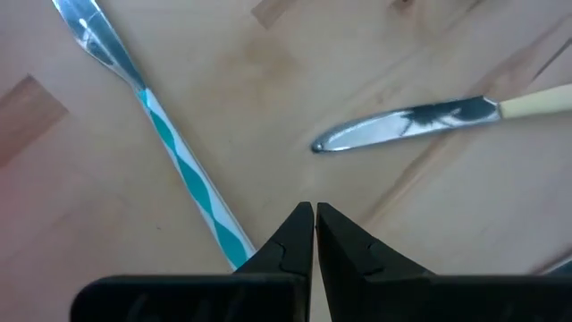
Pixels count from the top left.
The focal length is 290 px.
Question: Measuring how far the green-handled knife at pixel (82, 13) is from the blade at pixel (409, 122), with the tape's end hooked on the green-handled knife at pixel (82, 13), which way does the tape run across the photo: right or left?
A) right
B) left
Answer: A)

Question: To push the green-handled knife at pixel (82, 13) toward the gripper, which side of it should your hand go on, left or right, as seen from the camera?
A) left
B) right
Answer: A)

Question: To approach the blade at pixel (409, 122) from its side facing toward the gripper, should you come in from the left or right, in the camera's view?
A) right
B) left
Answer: B)

